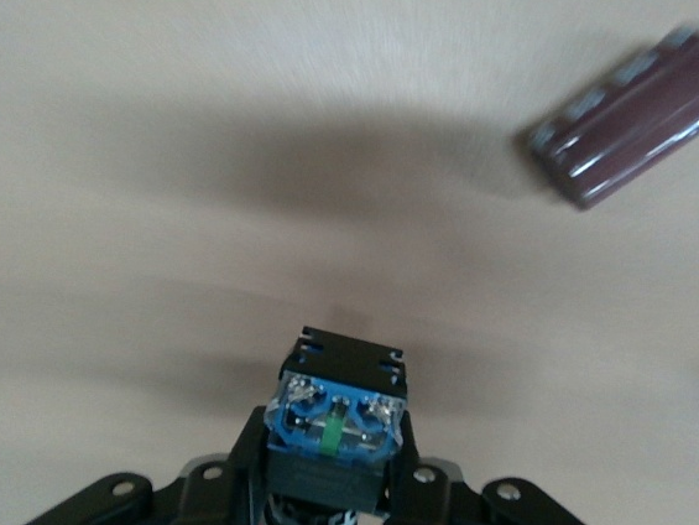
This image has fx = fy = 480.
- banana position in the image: Banana not visible.
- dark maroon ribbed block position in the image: (635, 118)
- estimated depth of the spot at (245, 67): 15 centimetres.
